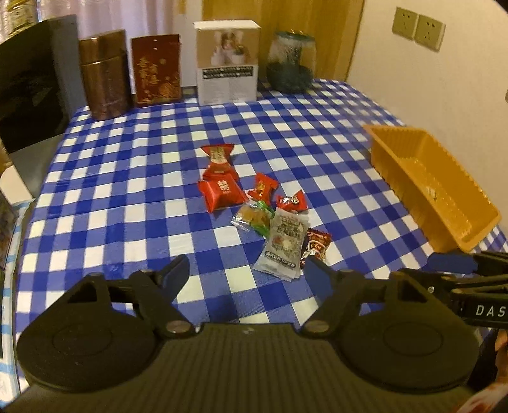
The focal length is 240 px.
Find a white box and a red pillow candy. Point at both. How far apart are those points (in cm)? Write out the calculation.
White box: at (226, 45), depth ≈ 40.4 cm
Red pillow candy: at (223, 192), depth ≈ 28.7 cm
Difference in the image plane ≈ 30.5 cm
Depth difference = 40.4 - 28.7 = 11.7 cm
Straight-line distance = √(difference in the image plane² + depth difference²) = √(30.5² + 11.7²) = 32.7 cm
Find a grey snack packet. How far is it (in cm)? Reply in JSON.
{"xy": [279, 258], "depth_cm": 23.7}
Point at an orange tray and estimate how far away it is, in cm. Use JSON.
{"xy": [447, 204], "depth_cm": 33.6}
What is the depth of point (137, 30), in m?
0.964
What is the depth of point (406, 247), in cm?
27.1
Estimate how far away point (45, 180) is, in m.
0.300
